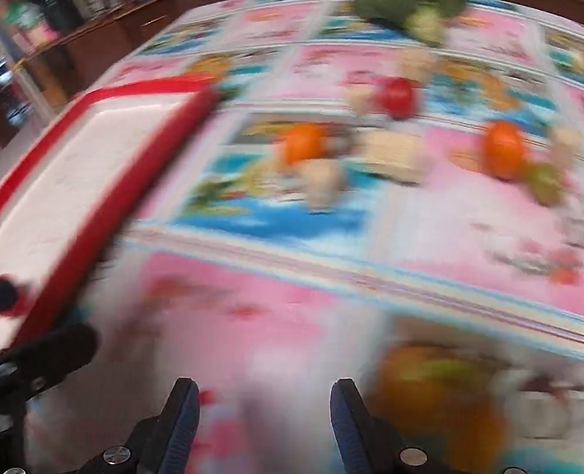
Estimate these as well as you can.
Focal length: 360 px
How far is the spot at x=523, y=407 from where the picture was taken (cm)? about 11.9 cm
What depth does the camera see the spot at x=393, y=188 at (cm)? about 20.8 cm
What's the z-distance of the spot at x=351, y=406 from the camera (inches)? about 3.6 in
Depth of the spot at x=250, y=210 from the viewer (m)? about 0.218 m
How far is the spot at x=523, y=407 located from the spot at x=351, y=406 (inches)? about 3.6 in
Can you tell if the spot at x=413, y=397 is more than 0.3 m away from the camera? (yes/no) no
